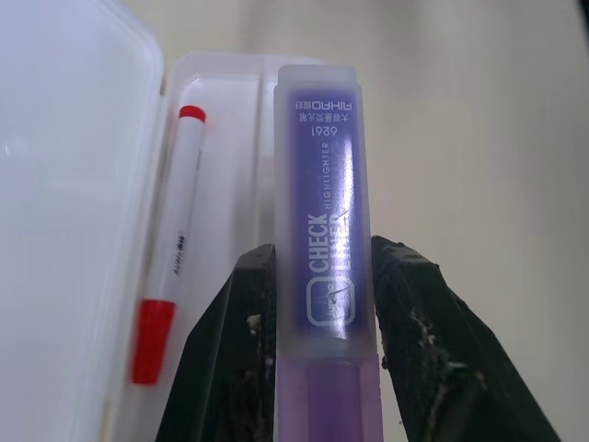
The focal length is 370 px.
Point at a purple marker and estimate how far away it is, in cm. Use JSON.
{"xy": [328, 358], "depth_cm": 8.6}
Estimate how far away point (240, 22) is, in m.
0.230
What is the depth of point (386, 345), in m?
0.087
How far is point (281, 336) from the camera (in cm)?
8.8
